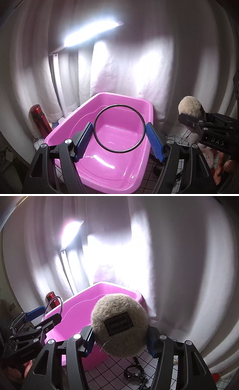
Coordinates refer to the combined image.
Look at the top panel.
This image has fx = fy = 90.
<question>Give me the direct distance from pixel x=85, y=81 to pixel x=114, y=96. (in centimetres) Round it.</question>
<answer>Close to 20 centimetres.</answer>
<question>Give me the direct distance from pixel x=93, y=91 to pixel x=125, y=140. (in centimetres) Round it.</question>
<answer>Close to 27 centimetres.</answer>
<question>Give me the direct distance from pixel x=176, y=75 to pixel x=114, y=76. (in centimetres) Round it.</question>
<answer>Close to 26 centimetres.</answer>
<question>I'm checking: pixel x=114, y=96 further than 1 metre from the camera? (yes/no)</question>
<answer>no</answer>
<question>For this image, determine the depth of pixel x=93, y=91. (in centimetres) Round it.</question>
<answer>Roughly 40 centimetres.</answer>
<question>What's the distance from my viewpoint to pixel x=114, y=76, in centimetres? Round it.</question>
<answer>About 41 centimetres from the camera.</answer>
